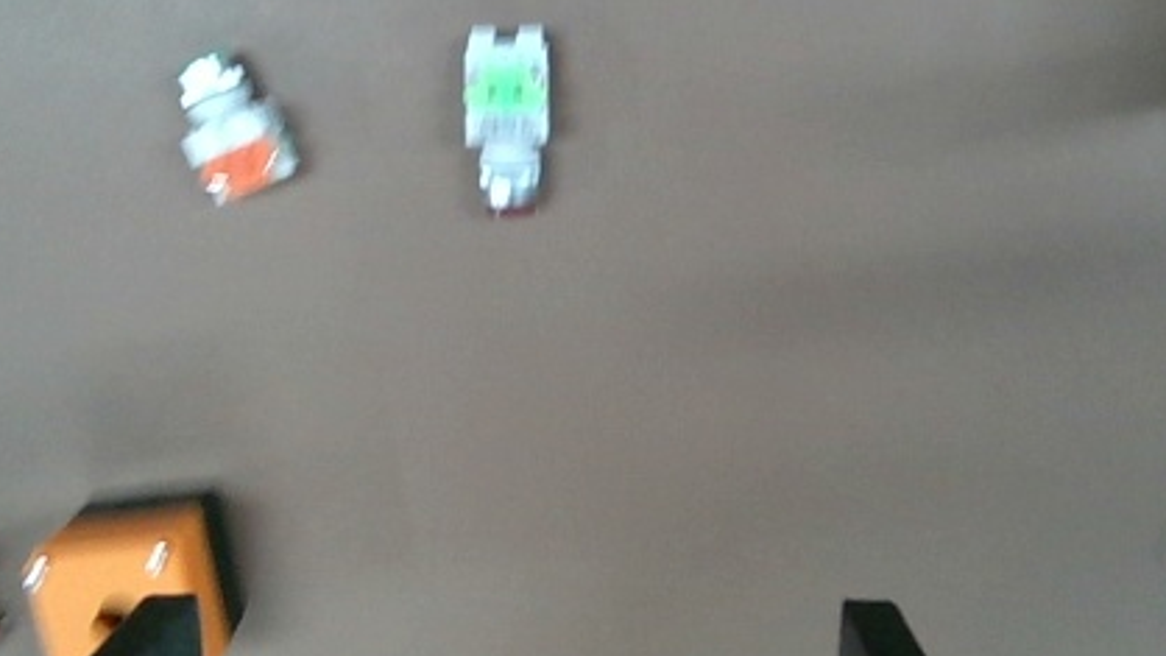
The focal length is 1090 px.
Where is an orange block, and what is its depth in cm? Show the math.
Pixel: (138, 548)
Endpoints: (31, 601), (236, 581)
Apparent size = sqrt((236 - 31)**2 + (601 - 581)**2) = 206 px
Actual size ~ 9.6 cm
Distance from the camera = focal length * actual size / apparent size = 1090 * 9.6 / 206 = 50.8 cm
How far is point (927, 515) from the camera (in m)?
0.56
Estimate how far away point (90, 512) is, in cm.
54.6
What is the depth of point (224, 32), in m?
0.50
